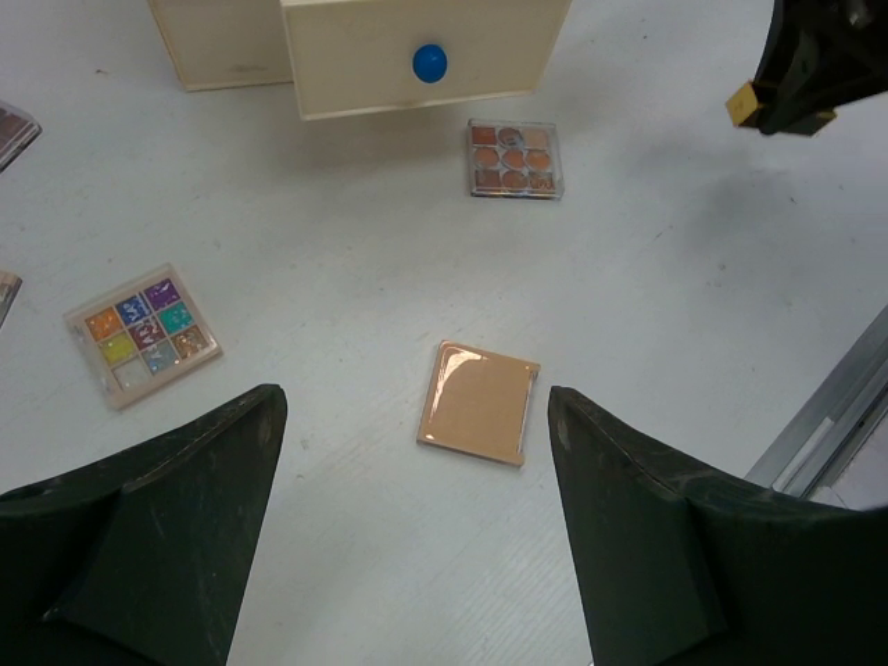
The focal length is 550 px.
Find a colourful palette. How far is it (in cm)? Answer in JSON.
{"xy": [143, 335], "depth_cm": 34.0}
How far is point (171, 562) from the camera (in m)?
0.09
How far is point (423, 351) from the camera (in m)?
0.36
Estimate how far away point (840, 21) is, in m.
0.29
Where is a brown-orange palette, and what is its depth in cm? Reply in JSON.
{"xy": [514, 157], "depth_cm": 41.9}
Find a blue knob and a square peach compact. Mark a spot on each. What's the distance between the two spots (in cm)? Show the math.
Blue knob: pixel (429, 61), depth ≈ 29.1 cm
Square peach compact: pixel (480, 403), depth ≈ 34.5 cm
Gap across the image ≈ 19.2 cm
Depth gap = 34.5 − 29.1 = 5.4 cm
Total distance = √(gap across the image² + depth gap²) = √(19.2² + 5.4²) = 19.9 cm
